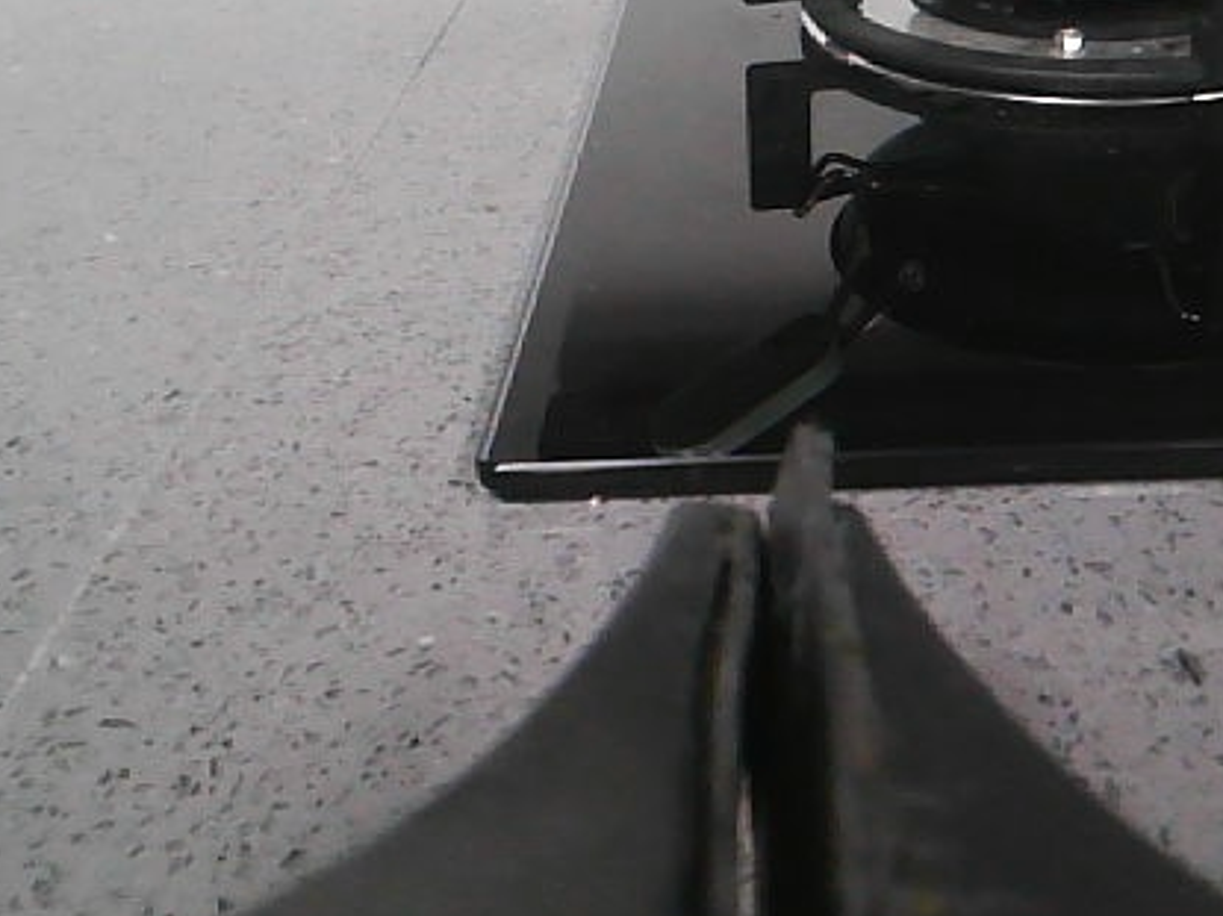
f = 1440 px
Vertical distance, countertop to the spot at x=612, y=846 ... 0.092 m
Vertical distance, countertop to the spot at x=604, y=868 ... 0.093 m
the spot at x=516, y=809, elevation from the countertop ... 0.090 m
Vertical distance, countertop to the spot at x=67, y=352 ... 0.000 m
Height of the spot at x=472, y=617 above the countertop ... 0.000 m
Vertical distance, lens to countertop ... 0.147 m
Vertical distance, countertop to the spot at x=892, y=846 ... 0.091 m
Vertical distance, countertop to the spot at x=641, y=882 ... 0.093 m
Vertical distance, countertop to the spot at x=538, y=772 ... 0.088 m
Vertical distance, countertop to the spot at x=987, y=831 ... 0.090 m
